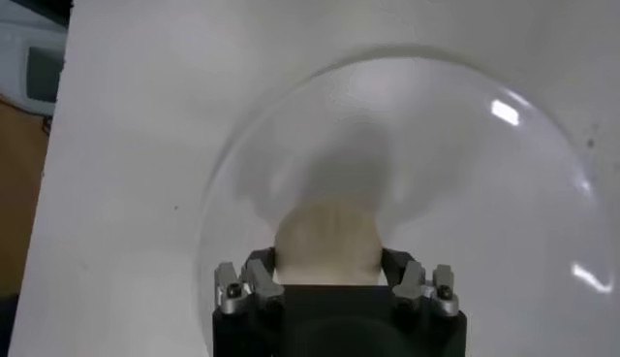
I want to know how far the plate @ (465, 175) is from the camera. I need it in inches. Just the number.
10.3
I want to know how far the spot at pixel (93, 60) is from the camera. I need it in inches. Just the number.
10.3
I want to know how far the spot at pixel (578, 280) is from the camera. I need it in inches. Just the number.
10.2
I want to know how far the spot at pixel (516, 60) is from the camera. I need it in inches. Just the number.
10.5
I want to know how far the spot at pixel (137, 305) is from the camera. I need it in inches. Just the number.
10.2
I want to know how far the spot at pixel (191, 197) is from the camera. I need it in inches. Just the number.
10.3
